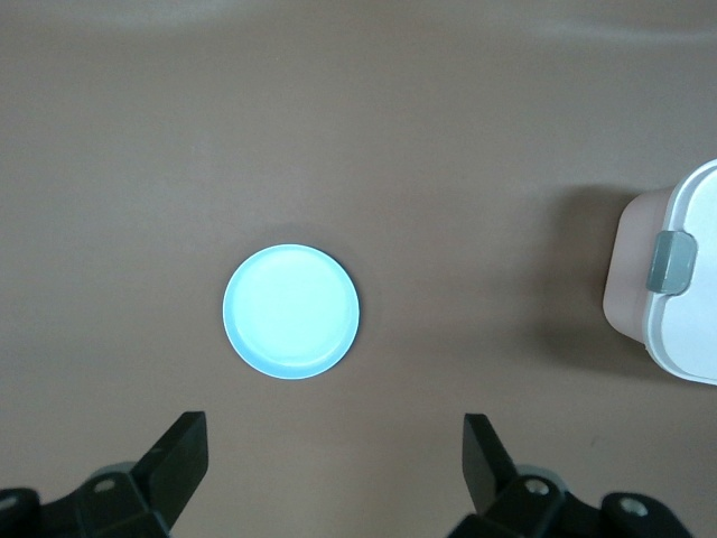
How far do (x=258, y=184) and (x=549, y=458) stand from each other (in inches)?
22.43

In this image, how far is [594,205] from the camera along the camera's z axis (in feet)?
1.941

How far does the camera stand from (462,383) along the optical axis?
2.021 ft

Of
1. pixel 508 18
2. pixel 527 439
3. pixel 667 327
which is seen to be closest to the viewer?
pixel 667 327

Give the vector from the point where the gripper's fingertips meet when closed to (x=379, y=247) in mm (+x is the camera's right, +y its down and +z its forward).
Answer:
(34, -99, 435)

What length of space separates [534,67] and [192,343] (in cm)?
60.3

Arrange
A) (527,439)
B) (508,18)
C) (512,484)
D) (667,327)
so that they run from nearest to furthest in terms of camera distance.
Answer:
(512,484) < (667,327) < (508,18) < (527,439)

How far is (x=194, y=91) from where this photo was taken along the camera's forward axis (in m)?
0.582

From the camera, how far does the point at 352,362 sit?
0.614 meters

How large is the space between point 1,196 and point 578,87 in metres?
0.803

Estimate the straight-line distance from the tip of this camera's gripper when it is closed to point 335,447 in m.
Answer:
0.499

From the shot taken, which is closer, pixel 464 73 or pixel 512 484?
pixel 512 484

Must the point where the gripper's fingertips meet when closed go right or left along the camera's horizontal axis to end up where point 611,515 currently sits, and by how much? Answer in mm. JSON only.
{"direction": "right", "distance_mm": 65}

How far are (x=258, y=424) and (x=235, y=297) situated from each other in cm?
18.7

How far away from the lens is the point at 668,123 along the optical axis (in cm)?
58.1

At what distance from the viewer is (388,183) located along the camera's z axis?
59.1cm

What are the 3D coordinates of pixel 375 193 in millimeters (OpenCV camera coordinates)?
(19, -110, 593)

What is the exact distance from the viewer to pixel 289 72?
1.899 ft

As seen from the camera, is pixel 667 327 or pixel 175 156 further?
pixel 175 156

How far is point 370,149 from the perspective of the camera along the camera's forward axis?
587 millimetres

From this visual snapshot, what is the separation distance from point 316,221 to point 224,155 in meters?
0.154

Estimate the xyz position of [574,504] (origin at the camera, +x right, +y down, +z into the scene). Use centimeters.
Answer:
(5.2, 5.6, 10.5)

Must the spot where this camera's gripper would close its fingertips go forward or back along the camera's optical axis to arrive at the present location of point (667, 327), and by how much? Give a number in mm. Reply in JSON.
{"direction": "forward", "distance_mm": 286}

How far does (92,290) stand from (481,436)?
2.080ft

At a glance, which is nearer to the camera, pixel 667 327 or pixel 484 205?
pixel 667 327

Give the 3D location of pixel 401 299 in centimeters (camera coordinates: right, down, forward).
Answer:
(5.5, 3.6, 60.6)

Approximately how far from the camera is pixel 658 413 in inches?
24.30
